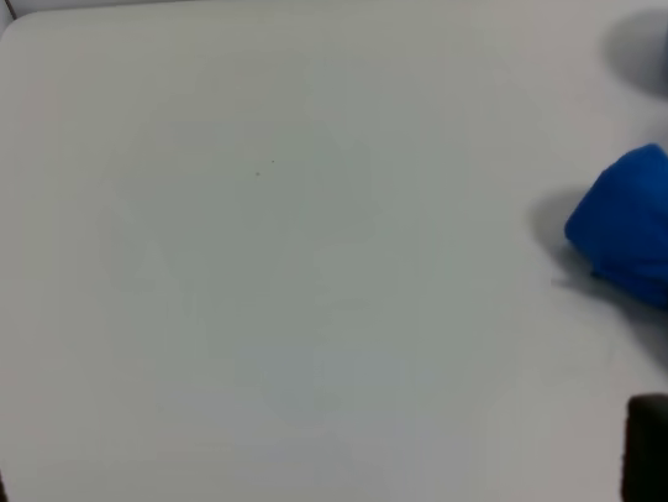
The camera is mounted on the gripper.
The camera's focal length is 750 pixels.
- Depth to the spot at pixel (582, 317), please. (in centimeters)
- Approx. 43 cm
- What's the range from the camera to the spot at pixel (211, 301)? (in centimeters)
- Approx. 44 cm
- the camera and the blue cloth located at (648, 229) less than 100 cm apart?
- Yes
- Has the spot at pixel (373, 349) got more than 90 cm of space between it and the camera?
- No
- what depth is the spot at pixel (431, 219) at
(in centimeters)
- Approx. 48 cm
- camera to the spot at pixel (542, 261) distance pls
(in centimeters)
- Approx. 46 cm
